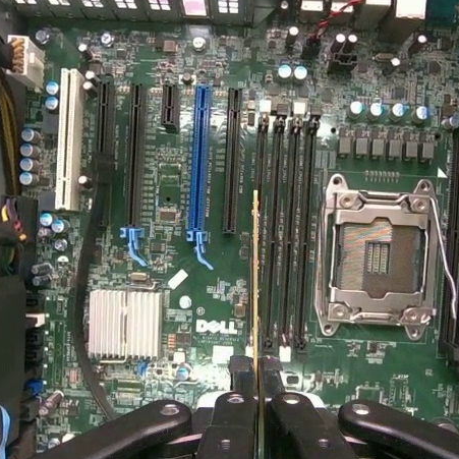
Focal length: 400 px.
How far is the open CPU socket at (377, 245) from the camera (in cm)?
25.2
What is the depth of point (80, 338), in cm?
25.8
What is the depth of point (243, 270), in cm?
25.8
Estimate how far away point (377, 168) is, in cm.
25.5
